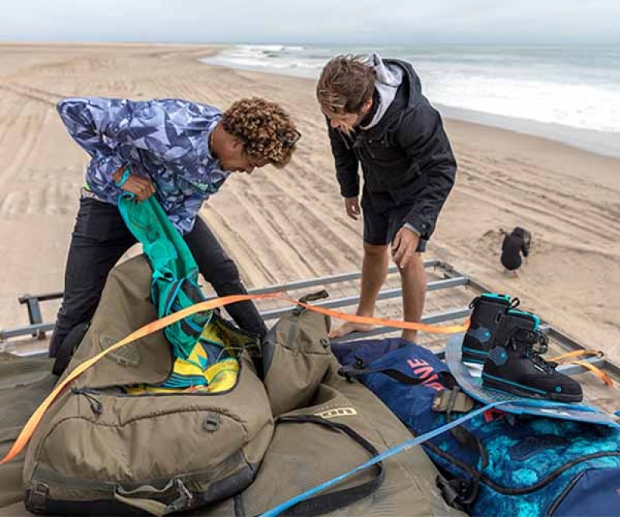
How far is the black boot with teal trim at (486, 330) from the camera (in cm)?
230.5
